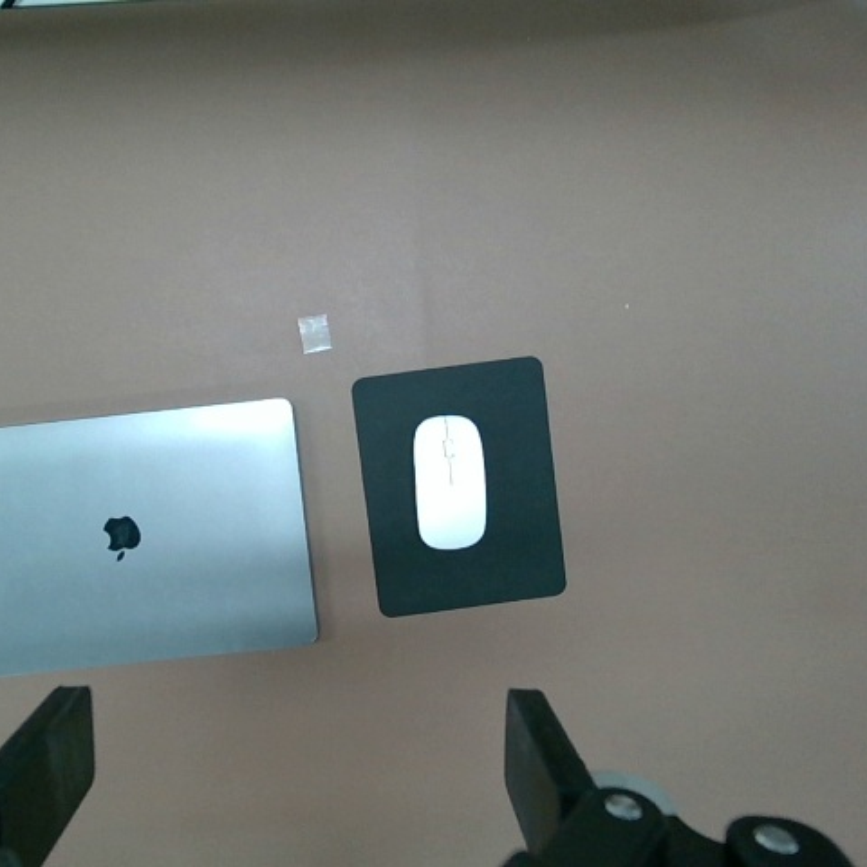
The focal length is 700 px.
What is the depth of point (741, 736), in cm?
61.4
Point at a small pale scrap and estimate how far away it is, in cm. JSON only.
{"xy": [315, 331], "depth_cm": 59.3}
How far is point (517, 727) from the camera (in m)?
0.139
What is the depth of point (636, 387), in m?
0.597
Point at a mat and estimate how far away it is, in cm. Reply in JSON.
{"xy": [521, 560], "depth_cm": 60.4}
